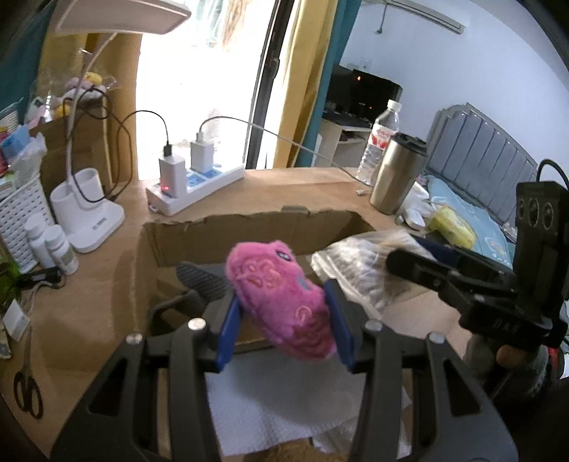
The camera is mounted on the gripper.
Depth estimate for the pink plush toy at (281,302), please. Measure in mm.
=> Around 96 mm
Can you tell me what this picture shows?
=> A gripper holds a pink plush toy over an open cardboard box on a cluttered wooden table, with a bright window and a bed frame in the background.
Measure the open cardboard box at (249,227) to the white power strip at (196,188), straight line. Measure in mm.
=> Around 149 mm
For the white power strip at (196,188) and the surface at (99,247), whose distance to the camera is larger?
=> The white power strip at (196,188)
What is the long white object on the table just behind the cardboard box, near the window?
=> It is a power strip with chargers plugged into it.
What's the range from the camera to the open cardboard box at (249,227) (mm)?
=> Around 232 mm
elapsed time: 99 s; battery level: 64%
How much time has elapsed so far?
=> The elapsed time is 99 s.
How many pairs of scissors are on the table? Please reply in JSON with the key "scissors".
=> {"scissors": 1}
